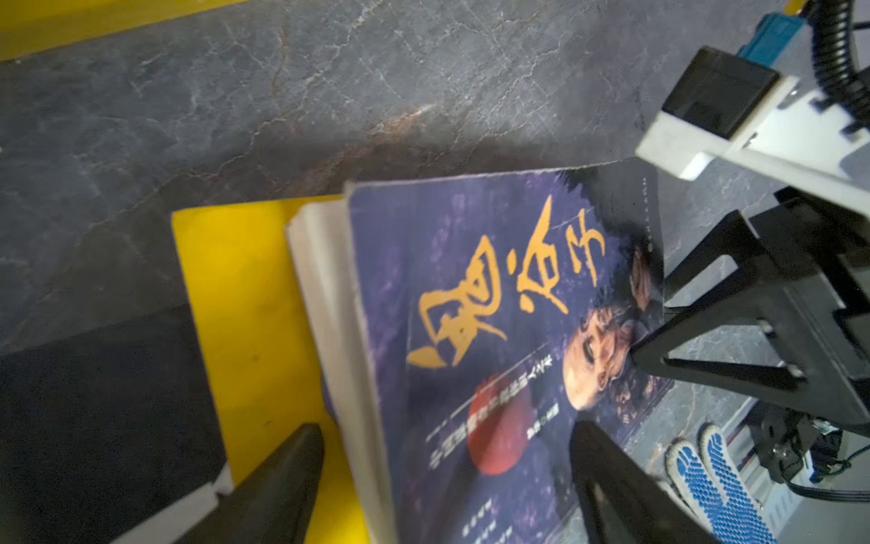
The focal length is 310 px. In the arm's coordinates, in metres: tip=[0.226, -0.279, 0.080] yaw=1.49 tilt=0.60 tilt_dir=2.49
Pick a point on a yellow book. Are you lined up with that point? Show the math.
Yellow book: pixel (245, 306)
Where the gripper would land if lowered vertically: (437, 444)
Gap right in the image ≈ -0.054 m
Gap up in the image ≈ 0.041 m
Image right, in the arm's axes = (cos(yaw), sin(yaw)) = (cos(1.49), sin(1.49)) = (0.081, 0.997)
Image up, in the arm's axes = (-sin(yaw), cos(yaw)) = (-0.997, 0.081)
Move = gap right · image right + gap up · image up = -0.054 · (0.081, 0.997) + 0.041 · (-0.997, 0.081) = (-0.045, -0.051) m
Target = tip + move = (0.226, -0.279) + (-0.045, -0.051) = (0.181, -0.330) m
Distance to move = √((-0.045)² + (-0.051)²) = 0.068 m
Lined up (within 0.02 m)? 0.068 ≥ 0.02, so no
